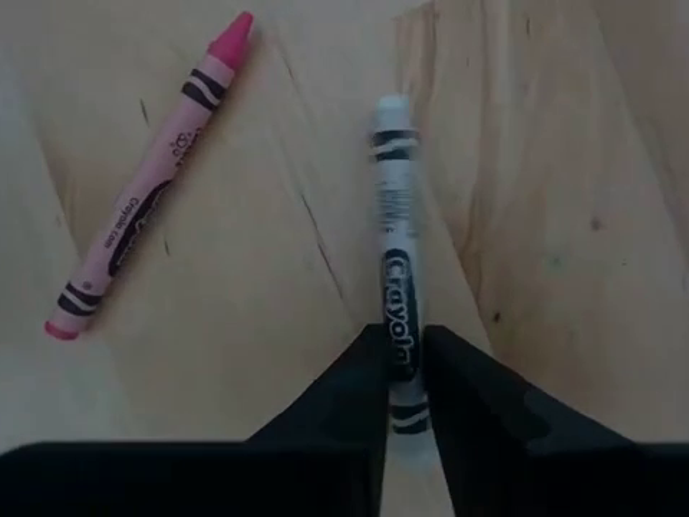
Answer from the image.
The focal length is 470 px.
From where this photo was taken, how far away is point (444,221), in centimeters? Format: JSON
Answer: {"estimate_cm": 8.1}
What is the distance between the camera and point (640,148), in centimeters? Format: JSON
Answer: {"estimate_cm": 7.8}
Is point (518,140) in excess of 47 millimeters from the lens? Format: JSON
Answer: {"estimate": true}
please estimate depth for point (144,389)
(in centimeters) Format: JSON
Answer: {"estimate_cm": 9.4}
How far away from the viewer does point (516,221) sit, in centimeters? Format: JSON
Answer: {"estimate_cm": 8.3}
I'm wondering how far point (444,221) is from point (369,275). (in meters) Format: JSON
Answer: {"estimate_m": 0.016}
